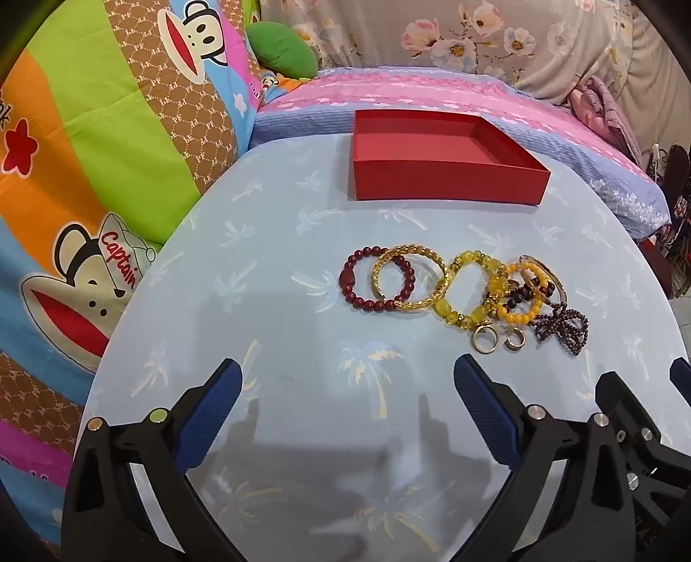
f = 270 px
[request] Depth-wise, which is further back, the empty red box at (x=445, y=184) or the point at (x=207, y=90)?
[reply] The point at (x=207, y=90) is more distant.
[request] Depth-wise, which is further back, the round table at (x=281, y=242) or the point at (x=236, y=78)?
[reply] The point at (x=236, y=78) is more distant.
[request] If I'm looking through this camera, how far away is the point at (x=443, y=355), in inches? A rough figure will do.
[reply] 6 in from the camera.
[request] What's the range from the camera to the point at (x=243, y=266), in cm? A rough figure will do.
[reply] It's roughly 23 cm from the lens.
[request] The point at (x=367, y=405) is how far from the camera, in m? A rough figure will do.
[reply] Approximately 0.15 m.
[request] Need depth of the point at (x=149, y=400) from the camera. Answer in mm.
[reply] I'd estimate 148 mm.
